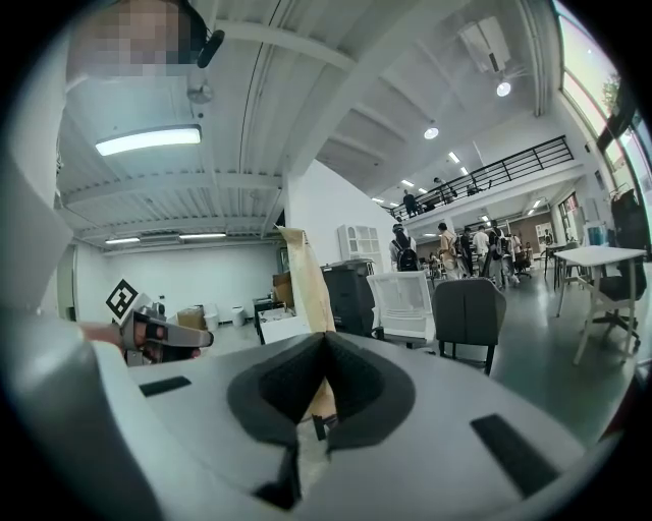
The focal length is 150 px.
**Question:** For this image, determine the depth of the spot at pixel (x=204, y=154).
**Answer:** ~1.38 m

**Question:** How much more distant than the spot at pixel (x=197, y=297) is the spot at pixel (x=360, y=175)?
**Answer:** ~2.26 m

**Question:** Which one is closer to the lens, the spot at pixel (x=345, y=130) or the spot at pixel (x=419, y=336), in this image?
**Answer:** The spot at pixel (x=419, y=336)

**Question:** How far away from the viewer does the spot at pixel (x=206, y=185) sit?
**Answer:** ~1.71 m

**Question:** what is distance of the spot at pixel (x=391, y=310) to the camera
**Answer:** ~1.11 m

